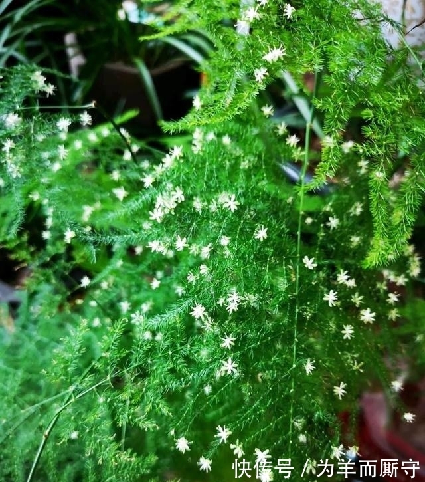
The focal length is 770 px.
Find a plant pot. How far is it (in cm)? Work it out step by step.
Location: (134, 94)
Endpoints: (89, 92), (198, 86)
Apparent span = sqrt((198 - 89)^2 + (92 - 86)^2) = 109 px
True span ≈ 9.3 cm
Depth = focal length * true span / apparent span = 770 * 9.3 / 109 = 65.7 cm
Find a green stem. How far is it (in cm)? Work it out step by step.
Location: (299, 260)
Endpoints: (288, 455), (315, 74)
Apparent span = sqrt((315 - 288)^2 + (455 - 74)^2) = 382 px
True span ≈ 21.2 cm
Depth = focal length * true span / apparent span = 770 * 21.2 / 382 = 42.7 cm
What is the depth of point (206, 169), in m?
0.434
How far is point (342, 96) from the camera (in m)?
0.386
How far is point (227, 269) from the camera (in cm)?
41.1
